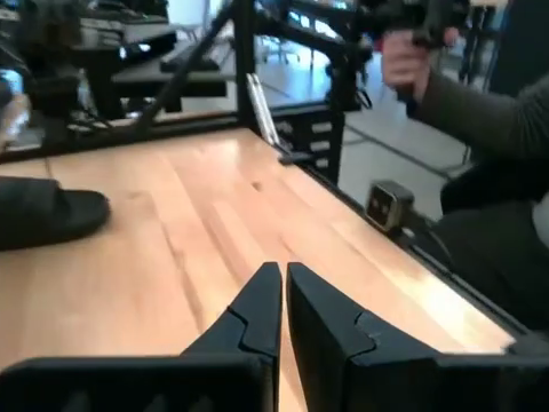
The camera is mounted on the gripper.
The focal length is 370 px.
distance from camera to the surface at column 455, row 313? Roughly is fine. 339 mm
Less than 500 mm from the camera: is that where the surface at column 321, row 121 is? no
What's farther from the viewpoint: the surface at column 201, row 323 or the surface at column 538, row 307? the surface at column 538, row 307
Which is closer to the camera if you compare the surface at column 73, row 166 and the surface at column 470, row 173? the surface at column 73, row 166
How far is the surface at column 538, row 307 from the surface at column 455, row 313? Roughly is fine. 338 mm
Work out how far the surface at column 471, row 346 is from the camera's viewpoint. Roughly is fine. 307 mm
